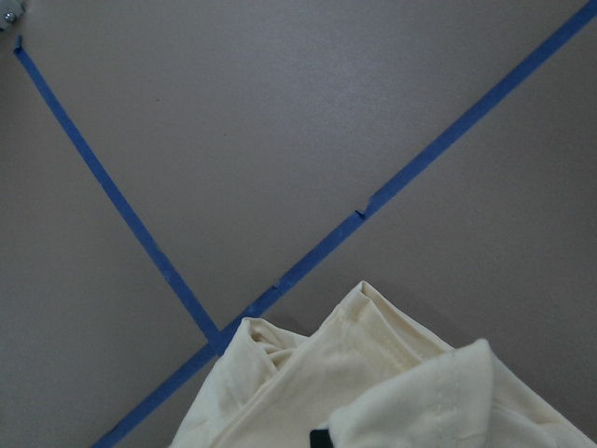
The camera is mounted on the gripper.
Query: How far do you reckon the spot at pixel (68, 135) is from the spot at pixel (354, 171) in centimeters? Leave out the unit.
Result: 25.0
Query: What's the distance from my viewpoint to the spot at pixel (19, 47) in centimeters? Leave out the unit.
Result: 41.2
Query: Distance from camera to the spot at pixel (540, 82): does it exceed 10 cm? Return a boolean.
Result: true
